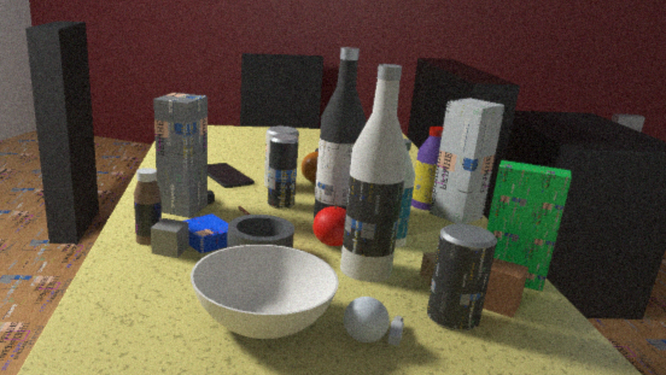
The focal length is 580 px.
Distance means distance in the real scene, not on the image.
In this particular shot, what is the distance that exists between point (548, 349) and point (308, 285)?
0.979 ft

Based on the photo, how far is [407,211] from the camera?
0.961 m

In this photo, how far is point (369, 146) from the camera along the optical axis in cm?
79.6

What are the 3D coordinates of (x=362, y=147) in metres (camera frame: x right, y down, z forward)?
(0.038, -0.053, 0.803)

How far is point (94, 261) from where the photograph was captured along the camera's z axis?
82.9 cm

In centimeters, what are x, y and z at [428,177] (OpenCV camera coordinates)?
(17.7, -1.7, 113.2)

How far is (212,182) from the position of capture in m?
1.207

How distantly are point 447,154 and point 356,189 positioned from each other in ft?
1.066

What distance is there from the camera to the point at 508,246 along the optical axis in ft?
2.861

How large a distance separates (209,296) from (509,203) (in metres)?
0.437

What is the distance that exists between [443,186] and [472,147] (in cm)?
9.4

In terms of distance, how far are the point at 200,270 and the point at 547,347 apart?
43.3 centimetres

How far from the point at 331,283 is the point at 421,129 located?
2252mm

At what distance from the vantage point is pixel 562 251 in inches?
100.63

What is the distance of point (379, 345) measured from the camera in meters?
0.701

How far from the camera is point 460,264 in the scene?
718 mm

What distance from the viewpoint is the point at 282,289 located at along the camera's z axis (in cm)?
77.4

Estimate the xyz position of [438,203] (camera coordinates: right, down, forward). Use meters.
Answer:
(0.193, 0.030, 1.119)
